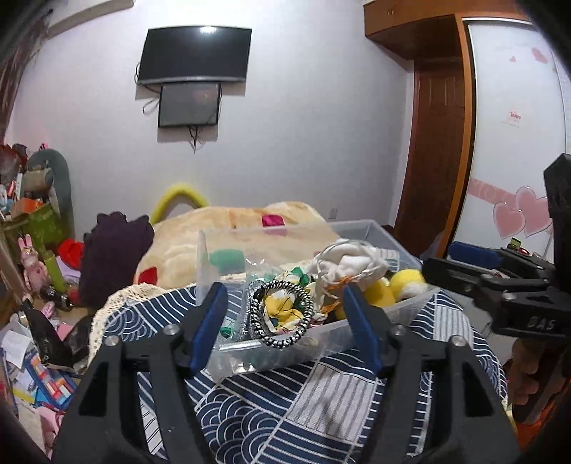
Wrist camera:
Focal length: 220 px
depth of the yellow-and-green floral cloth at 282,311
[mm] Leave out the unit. 176
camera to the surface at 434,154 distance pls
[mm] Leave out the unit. 1641
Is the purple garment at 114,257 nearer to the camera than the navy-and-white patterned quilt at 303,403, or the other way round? navy-and-white patterned quilt
